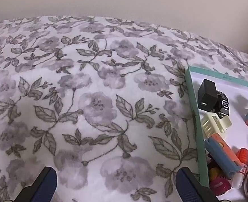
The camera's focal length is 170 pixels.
What is the depth value of the tray at (x=196, y=121) (cm)? A rough figure will do. Number only.
29

What is the depth value of the surface at (x=0, y=122) (cm)? A rough figure will do. Number only.
27

What is the depth value of the surface at (x=64, y=139) (cm)? A rough figure will do. Number only.
26

What is the depth value of the surface at (x=131, y=179) (cm)? A rough figure will do. Number only.
23

What is the depth value of the surface at (x=233, y=66) (cm)? A rough figure will do. Number only.
45

What is the depth value of the surface at (x=107, y=171) (cm)? A rough figure will do. Number only.
24

